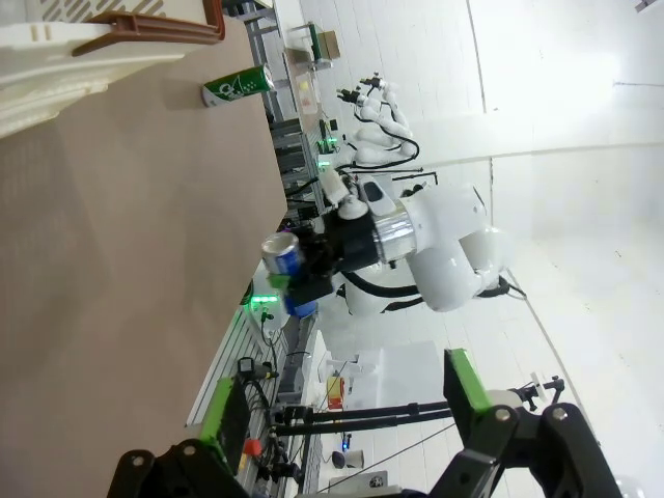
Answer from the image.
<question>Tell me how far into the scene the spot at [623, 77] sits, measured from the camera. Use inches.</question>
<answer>123.1 inches</answer>
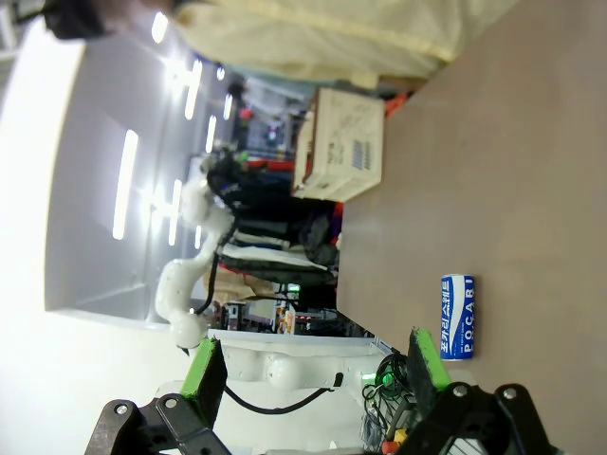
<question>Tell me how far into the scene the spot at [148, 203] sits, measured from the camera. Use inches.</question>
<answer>127.5 inches</answer>
